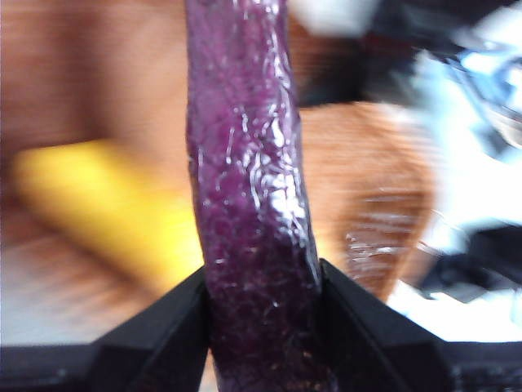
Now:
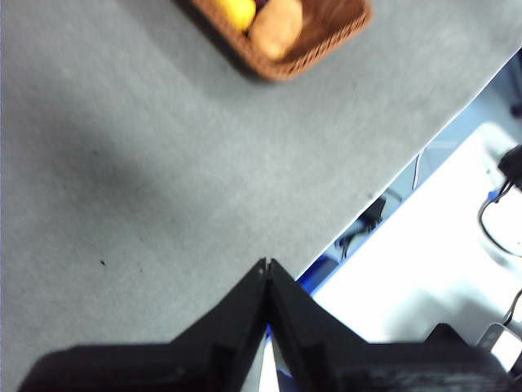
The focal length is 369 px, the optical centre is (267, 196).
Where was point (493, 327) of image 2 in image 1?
out of view
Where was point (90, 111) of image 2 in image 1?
out of view
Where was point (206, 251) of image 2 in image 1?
out of view
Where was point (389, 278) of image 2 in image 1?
out of view
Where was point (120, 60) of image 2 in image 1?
out of view
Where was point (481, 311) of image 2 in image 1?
out of view
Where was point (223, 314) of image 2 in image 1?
on the gripper
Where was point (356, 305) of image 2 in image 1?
out of view
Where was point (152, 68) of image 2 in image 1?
out of view
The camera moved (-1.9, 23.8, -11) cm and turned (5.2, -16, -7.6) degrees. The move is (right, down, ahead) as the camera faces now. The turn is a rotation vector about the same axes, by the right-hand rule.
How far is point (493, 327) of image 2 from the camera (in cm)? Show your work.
In image 1: out of view, so can't triangulate
Depth by eye ≈ 33.9 cm
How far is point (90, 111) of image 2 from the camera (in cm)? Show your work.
In image 1: out of view, so can't triangulate
Depth by eye ≈ 41.9 cm
